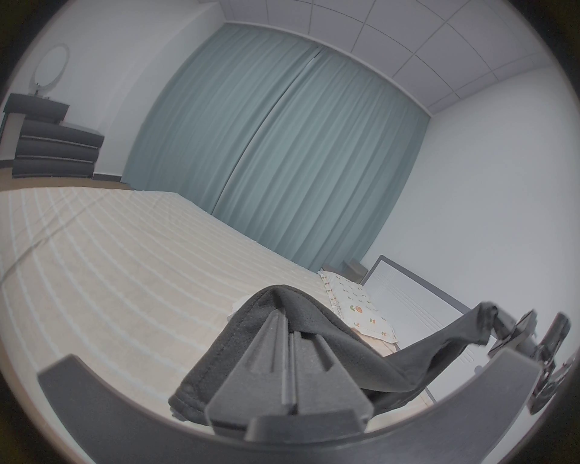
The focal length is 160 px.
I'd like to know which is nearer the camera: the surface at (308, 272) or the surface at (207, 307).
surface at (207, 307)
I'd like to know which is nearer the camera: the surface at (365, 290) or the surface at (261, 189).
surface at (365, 290)
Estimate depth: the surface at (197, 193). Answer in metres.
1.52
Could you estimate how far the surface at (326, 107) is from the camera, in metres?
1.38
